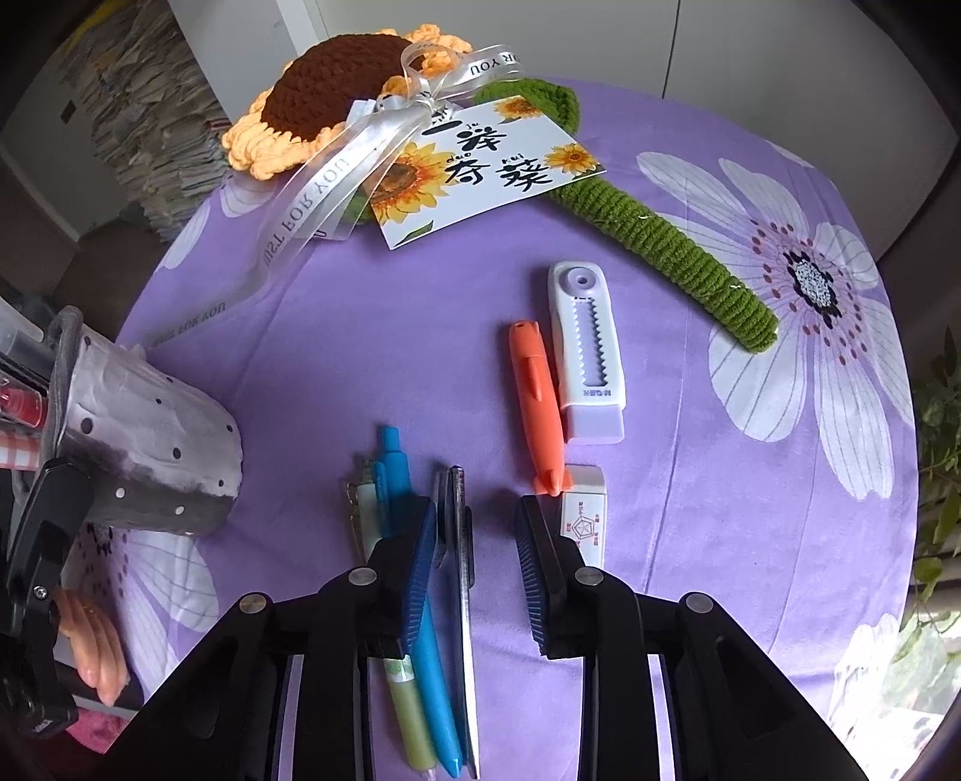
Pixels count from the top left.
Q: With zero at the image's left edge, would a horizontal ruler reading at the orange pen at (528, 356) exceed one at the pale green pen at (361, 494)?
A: yes
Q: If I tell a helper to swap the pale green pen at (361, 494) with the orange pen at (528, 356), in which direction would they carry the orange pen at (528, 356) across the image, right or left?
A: left
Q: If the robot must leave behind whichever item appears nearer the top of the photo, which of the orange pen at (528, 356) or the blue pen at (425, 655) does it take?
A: the blue pen
